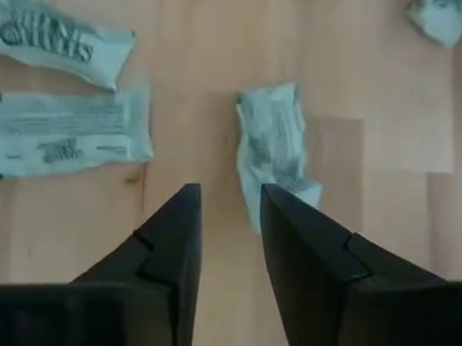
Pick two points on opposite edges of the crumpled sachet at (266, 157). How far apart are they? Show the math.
Physical size ≈ 2.9 cm
Opposite edges: (236, 165), (305, 148)
Apparent size = √((305 − 236)² + (165 − 148)²) = 71 px
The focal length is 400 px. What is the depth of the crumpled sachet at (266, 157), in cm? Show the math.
Depth = focal length × physical size ÷ apparent size = 400 × 2.9 ÷ 71 = 16.3 cm
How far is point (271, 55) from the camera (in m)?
0.162
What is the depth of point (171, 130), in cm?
15.2
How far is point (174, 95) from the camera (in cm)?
15.3
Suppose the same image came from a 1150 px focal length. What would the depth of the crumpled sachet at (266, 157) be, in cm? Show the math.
Depth = focal length × physical size ÷ apparent size = 1150 × 2.9 ÷ 71 = 47.0 cm
